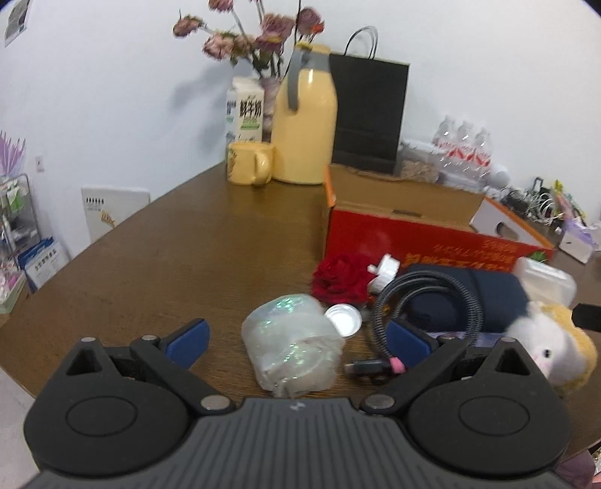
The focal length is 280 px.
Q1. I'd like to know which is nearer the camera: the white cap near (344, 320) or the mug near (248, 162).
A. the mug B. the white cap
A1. B

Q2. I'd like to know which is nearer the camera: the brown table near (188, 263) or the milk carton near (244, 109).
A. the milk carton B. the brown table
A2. B

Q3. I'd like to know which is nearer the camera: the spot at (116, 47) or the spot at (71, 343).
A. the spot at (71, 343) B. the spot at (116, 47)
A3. A

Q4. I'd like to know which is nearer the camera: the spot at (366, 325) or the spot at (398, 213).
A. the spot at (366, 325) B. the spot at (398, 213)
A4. A

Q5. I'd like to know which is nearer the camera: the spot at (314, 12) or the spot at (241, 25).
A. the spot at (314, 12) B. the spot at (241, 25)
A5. A

